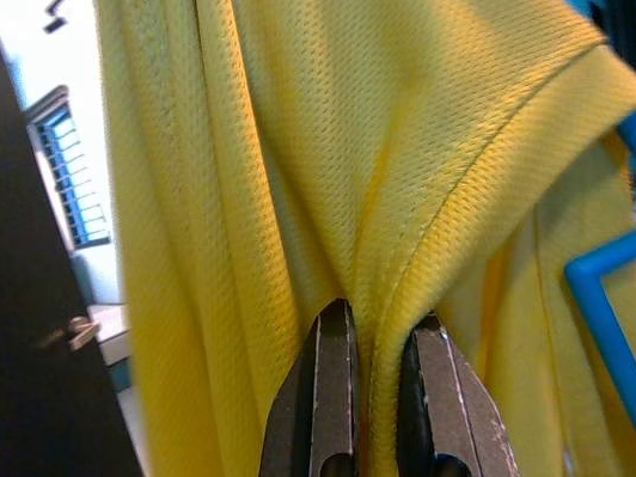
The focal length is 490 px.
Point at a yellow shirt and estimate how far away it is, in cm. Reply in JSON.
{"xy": [310, 178], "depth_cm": 10.3}
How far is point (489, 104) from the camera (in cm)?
9.0
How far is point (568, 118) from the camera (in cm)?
9.2
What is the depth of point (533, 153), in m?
0.089
